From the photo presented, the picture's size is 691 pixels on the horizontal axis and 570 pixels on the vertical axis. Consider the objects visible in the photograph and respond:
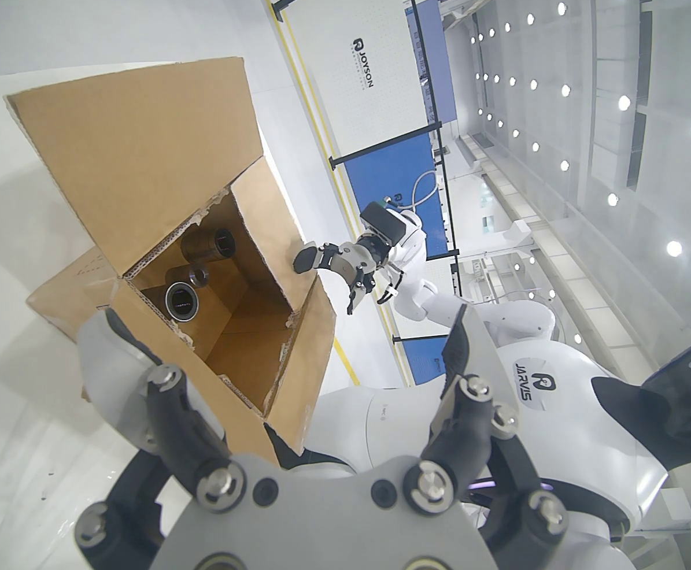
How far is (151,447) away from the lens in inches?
2.72

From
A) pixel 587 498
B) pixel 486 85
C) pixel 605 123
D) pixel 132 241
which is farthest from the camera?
pixel 486 85

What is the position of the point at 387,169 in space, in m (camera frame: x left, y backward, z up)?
(-0.426, -2.915, 1.184)

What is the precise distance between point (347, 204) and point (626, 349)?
200.04 inches

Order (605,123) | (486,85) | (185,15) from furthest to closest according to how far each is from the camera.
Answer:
(486,85)
(605,123)
(185,15)

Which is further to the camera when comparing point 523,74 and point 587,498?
point 523,74

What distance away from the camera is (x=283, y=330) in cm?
43.7

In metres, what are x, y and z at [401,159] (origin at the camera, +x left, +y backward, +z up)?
(-0.557, -2.828, 1.250)

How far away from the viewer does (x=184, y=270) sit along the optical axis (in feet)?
1.25

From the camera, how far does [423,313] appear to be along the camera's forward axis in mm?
759

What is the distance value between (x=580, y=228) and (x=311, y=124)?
527.8cm

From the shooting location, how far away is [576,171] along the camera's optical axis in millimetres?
5014

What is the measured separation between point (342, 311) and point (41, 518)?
272.8 centimetres

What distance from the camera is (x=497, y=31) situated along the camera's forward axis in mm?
5695

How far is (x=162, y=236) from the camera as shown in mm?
225

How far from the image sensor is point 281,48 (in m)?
2.43

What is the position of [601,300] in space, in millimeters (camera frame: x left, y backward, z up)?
(-4561, -4962, -277)

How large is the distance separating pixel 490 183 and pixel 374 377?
5535 mm

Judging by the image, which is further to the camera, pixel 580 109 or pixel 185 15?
pixel 580 109

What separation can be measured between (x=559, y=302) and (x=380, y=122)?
4995mm

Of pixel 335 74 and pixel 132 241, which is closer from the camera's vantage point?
pixel 132 241

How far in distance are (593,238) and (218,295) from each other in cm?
649.2

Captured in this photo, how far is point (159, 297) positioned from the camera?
0.33 meters
